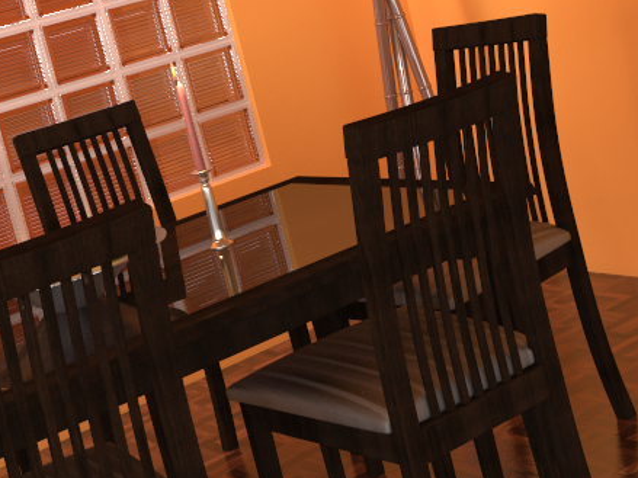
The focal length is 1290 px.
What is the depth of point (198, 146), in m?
2.141
